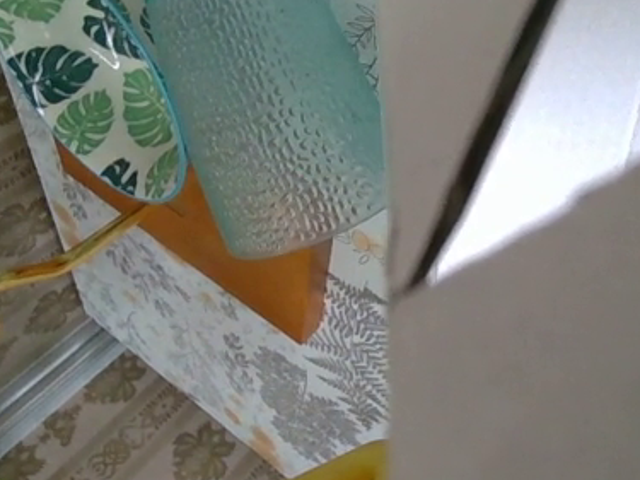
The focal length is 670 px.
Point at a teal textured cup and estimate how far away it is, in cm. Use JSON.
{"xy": [275, 103], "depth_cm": 21.7}
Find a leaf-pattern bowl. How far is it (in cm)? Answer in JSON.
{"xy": [64, 9], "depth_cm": 30.9}
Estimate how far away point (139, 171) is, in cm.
32.3
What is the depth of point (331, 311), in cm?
39.6
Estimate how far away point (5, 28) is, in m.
0.300
